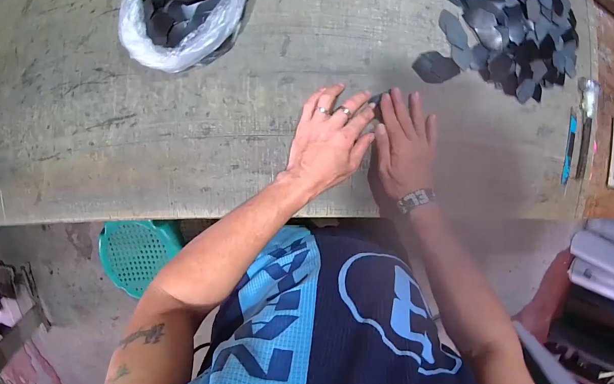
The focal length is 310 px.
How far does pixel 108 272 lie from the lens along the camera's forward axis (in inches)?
30.42

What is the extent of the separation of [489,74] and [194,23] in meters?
0.461

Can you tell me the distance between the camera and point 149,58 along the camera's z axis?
366 millimetres

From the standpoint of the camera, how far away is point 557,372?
1030mm

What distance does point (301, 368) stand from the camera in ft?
0.626

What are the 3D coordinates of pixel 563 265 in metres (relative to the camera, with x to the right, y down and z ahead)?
(1.642, 0.428, 1.465)

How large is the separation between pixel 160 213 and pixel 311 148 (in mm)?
257

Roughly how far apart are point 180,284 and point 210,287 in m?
0.035

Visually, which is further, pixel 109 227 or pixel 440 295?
pixel 109 227

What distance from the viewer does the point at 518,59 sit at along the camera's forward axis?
0.413 meters

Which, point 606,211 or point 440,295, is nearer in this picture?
point 440,295

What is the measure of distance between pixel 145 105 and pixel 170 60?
0.089 m

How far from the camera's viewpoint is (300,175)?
410 millimetres

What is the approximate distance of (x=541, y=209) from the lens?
49.9cm

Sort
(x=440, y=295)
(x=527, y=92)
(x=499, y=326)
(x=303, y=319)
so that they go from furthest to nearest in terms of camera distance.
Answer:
(x=527, y=92) → (x=440, y=295) → (x=499, y=326) → (x=303, y=319)

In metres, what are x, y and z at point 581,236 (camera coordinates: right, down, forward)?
(1.699, 0.226, 1.375)

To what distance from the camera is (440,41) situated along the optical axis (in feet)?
1.396

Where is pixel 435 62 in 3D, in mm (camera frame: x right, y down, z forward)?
(194, -210, 434)

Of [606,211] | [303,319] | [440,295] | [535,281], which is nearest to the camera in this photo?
[303,319]

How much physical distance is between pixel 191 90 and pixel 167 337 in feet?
1.089

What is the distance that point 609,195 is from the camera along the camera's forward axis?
0.530 meters

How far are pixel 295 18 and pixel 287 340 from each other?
41.2 centimetres

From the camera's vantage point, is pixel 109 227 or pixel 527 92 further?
pixel 109 227
